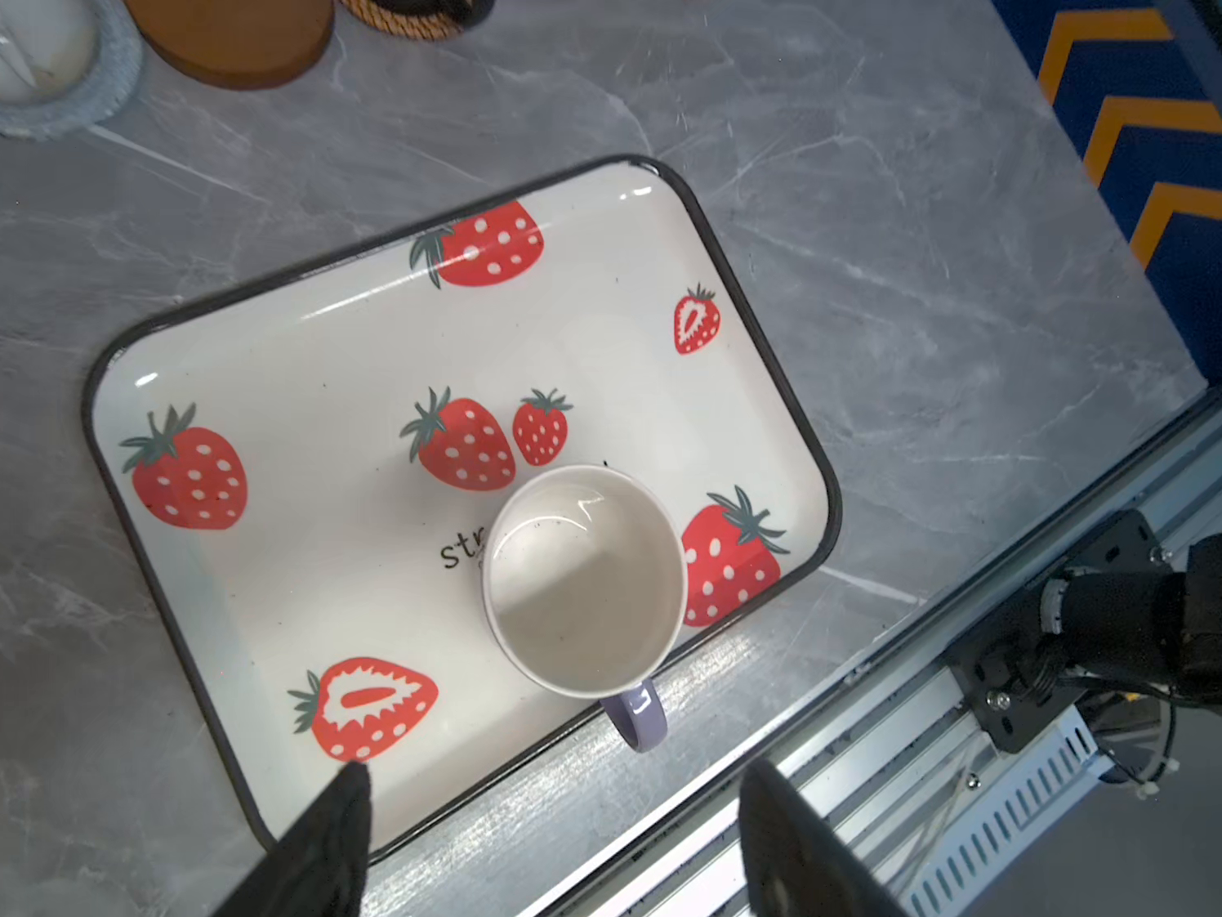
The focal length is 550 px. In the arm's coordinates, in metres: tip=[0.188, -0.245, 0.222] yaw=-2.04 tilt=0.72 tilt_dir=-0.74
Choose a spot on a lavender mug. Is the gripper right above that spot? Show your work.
Lavender mug: pixel (587, 577)
Going straight down, the gripper lands at: (463, 674)
Offset right in the picture ≈ 0.065 m
Offset up in the picture ≈ 0.047 m
Picture right, in the arm's axes = (cos(yaw), sin(yaw)) = (cos(-2.04), sin(-2.04)) = (-0.452, -0.892)
Picture up, in the arm's axes = (-sin(yaw), cos(yaw)) = (0.892, -0.452)
Move = offset right × picture right + offset up × picture up = 0.065 × (-0.452, -0.892) + 0.047 × (0.892, -0.452) = (0.013, -0.079) m
Goal = tip + move = (0.188, -0.245) + (0.013, -0.079) = (0.201, -0.324) m
Length of the move = √(0.013² + (-0.079)²) = 0.080 m
Lined up (within 0.02 m)? 0.080 ≥ 0.02, so no
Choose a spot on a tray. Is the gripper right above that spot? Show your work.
Tray: pixel (269, 364)
Going straight down, the gripper lands at: (463, 674)
Offset right in the picture ≈ -0.106 m
Offset up in the picture ≈ 0.150 m
Picture right, in the arm's axes = (cos(yaw), sin(yaw)) = (cos(-2.04), sin(-2.04)) = (-0.452, -0.892)
Picture up, in the arm's axes = (-sin(yaw), cos(yaw)) = (0.892, -0.452)
Move = offset right × picture right + offset up × picture up = -0.106 × (-0.452, -0.892) + 0.150 × (0.892, -0.452) = (0.182, 0.027) m
Goal = tip + move = (0.188, -0.245) + (0.182, 0.027) = (0.370, -0.218) m
Length of the move = √(0.182² + 0.027²) = 0.184 m
Lined up (within 0.02 m)? 0.184 ≥ 0.02, so no
